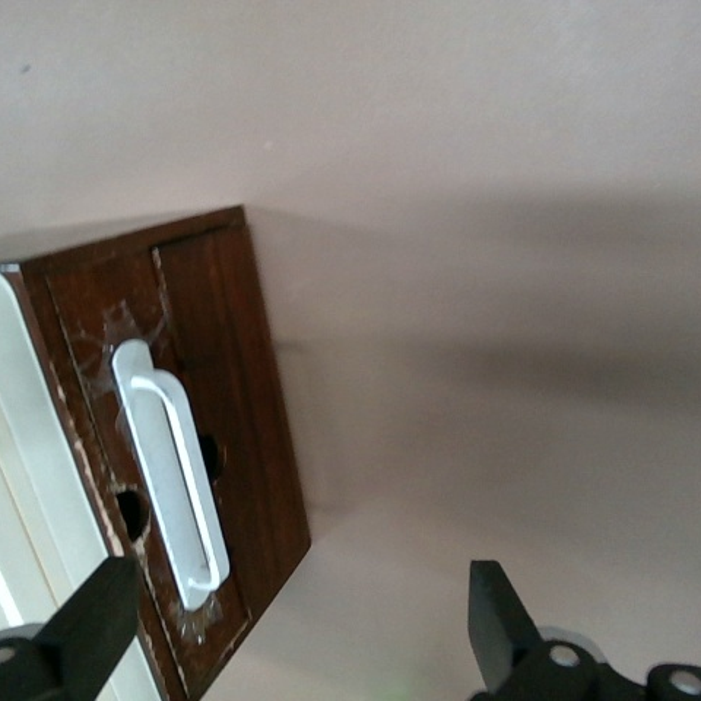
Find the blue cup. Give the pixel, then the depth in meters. This image doesn't seem to have a blue cup in it.
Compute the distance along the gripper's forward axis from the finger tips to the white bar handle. About 0.220 m.
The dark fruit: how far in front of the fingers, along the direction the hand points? I can't spot any dark fruit.
